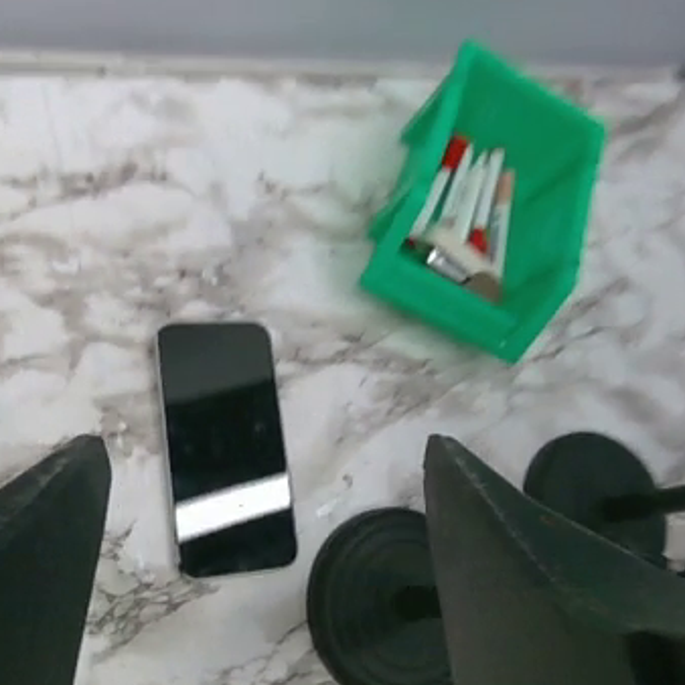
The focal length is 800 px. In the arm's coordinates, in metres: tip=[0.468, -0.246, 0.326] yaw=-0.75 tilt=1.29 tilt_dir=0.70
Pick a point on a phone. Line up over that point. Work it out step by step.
Phone: at (230, 485)
Where the gripper would land: (69, 599)
Error right in the image: about 0.079 m
Error up in the image: about 0.064 m
Image right, in the arm's axes = (cos(yaw), sin(yaw)) = (cos(-0.75), sin(-0.75)) = (0.732, -0.682)
Image up, in the arm's axes = (-sin(yaw), cos(yaw)) = (0.682, 0.732)
Move = error right * image right + error up * image up = 0.079 * (0.732, -0.682) + 0.064 * (0.682, 0.732) = (0.101, -0.007) m
New position = tip + move = (0.468, -0.246) + (0.101, -0.007) = (0.569, -0.253) m
Distance to move = sqrt(0.101^2 + (-0.007)^2) = 0.101 m
Already lined up (within 0.02 m)? 0.101 >= 0.02, so no
